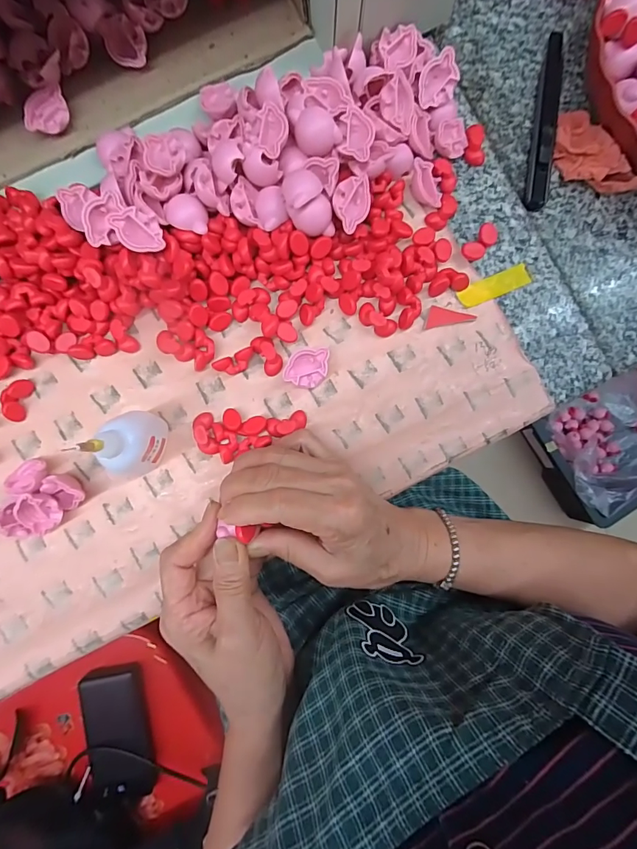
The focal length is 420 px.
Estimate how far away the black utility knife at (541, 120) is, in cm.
34.1
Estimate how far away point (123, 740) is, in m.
0.52
